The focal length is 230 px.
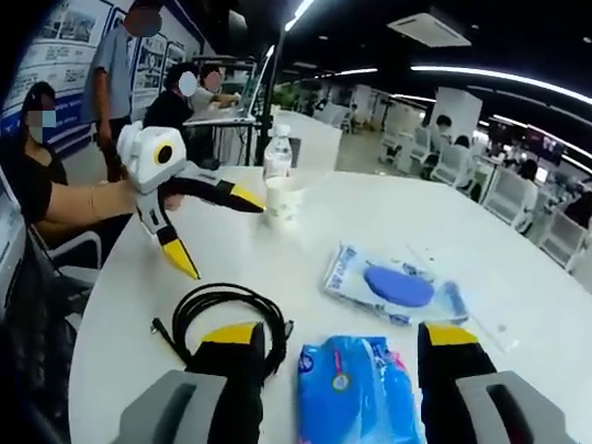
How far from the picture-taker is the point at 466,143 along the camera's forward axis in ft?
9.292

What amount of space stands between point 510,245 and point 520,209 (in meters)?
2.127

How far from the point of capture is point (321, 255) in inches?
15.16

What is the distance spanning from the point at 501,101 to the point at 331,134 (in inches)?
164.62

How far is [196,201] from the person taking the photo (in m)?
0.509

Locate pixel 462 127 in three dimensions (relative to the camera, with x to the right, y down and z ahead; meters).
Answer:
(3.413, -2.048, 3.694)

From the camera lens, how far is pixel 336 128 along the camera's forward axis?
215.1 cm

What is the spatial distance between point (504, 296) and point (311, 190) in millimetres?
547

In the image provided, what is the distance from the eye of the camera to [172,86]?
4.756 feet

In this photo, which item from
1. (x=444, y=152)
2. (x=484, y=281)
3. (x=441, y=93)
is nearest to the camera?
(x=484, y=281)

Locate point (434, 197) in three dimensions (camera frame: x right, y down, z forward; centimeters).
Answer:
(50.5, -9.1, 74.3)

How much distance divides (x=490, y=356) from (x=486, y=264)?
10.80 inches

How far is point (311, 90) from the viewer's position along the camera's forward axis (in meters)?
5.077

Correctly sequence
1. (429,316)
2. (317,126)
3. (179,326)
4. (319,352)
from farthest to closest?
(317,126) > (429,316) > (179,326) > (319,352)

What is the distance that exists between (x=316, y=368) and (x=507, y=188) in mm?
2965

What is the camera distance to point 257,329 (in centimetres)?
9.8

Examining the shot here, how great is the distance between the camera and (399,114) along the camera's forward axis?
15.140 feet

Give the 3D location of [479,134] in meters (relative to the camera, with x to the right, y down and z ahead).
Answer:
(3.705, -1.874, 3.447)

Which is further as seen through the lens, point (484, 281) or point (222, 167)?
point (222, 167)

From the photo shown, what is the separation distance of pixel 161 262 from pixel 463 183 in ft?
11.114

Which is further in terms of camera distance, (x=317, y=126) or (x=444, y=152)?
(x=444, y=152)

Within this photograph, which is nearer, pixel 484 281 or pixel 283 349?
pixel 283 349

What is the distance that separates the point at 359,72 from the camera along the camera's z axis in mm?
4676
